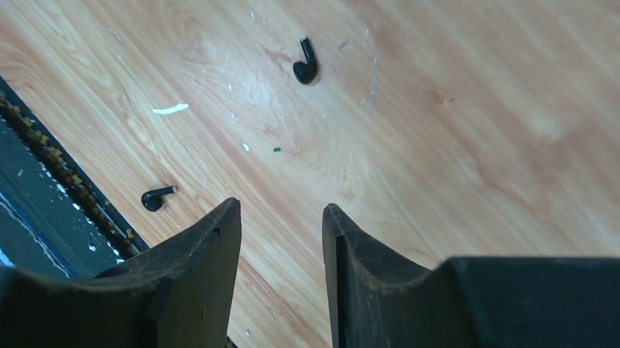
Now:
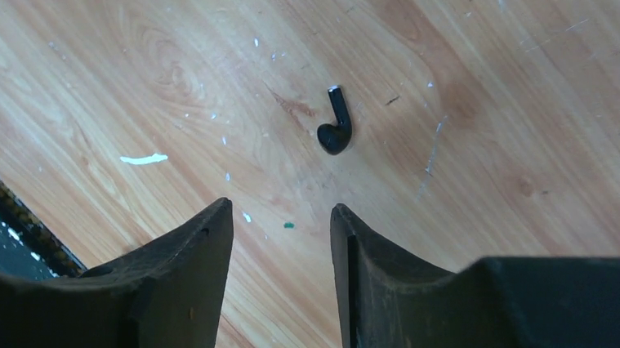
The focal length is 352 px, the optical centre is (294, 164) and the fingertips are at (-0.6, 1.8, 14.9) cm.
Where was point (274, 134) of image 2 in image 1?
[265, 78]
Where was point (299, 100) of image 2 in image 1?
[281, 51]
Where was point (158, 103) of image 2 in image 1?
[183, 64]
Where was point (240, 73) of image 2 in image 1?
[241, 36]
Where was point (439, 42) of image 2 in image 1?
[369, 2]
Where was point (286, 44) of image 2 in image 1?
[271, 13]
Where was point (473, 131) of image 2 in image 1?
[398, 60]
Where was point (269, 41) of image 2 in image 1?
[260, 12]
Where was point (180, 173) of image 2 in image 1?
[197, 117]
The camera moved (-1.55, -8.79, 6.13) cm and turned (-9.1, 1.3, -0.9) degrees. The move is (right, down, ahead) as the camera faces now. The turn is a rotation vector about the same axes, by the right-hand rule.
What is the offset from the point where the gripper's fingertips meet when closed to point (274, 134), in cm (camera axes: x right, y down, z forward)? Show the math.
Same point in image 1: (265, 78)
Lens distortion: small
With the camera's turn undone = (265, 78) rotated by (9.1, -1.3, 0.9) degrees = (257, 15)
Disparity in y = 15 - 134 = -119 px
Pixels from centre = 15 - 164 = -149 px
Depth = (focal length * move down - pixels from centre * move ahead) / disparity = (352 * (-8.79) - (-149) * 6.13) / (-119) = (-3094.08 - (-913.37)) / (-119) = -2180.71 / (-119) = 18.3 cm
Right of the camera = (x - centre x) * depth / focal length = (274 - 294) * 18.3 / 352 = -1.0 cm
Down from the camera = (y - centre y) * depth / focal length = (134 - 164) * 18.3 / 352 = -1.6 cm
Offset = (right, down, depth) - fingertips = (-1.0, -1.6, 18.3) - (-0.6, 1.8, 14.9) = (-0.4, -3.4, 3.4) cm
Is that point where the fingertips would close? no
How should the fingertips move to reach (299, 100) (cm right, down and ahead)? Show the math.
Same point in image 1: (281, 51)
Lens distortion: small
With the camera's turn undone = (281, 51) rotated by (9.1, -1.3, 0.9) degrees = (274, -15)
Disparity in y = -15 - 100 = -115 px
Pixels from centre = -15 - 164 = -179 px
Depth = (focal length * move down - pixels from centre * move ahead) / disparity = (352 * (-8.79) - (-179) * 6.13) / (-115) = (-3094.08 - (-1097.27)) / (-115) = -1996.81 / (-115) = 17.4 cm
Right of the camera = (x - centre x) * depth / focal length = (299 - 294) * 17.4 / 352 = 0.2 cm
Down from the camera = (y - centre y) * depth / focal length = (100 - 164) * 17.4 / 352 = -3.2 cm
Offset = (right, down, depth) - fingertips = (0.2, -3.2, 17.4) - (-0.6, 1.8, 14.9) = (0.8, -5.0, 2.5) cm
Is that point where the fingertips would close? no
